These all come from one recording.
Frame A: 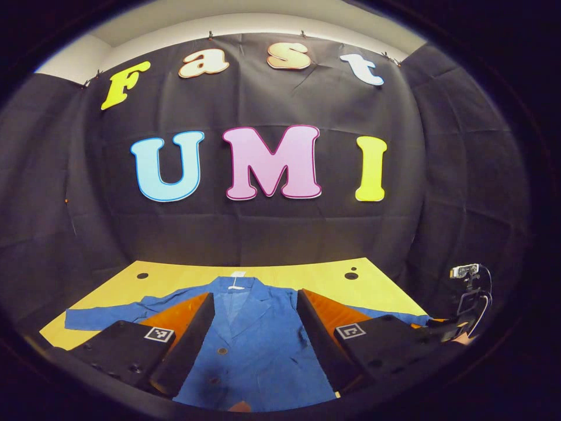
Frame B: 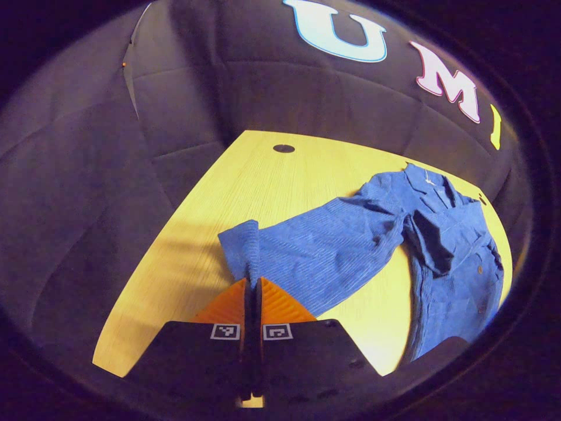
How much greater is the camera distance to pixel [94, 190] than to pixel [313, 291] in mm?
144

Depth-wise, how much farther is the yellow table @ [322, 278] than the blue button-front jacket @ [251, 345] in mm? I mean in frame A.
325

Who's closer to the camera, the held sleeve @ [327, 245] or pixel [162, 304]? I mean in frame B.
pixel [162, 304]

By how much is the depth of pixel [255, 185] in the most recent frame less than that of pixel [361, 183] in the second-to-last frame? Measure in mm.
344

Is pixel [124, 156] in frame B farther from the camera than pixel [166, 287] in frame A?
no

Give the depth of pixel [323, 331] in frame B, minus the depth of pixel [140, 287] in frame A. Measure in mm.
-434

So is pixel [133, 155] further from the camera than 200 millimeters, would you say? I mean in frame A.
yes

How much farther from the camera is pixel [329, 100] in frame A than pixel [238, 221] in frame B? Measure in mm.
341

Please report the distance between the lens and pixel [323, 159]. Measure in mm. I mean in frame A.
671

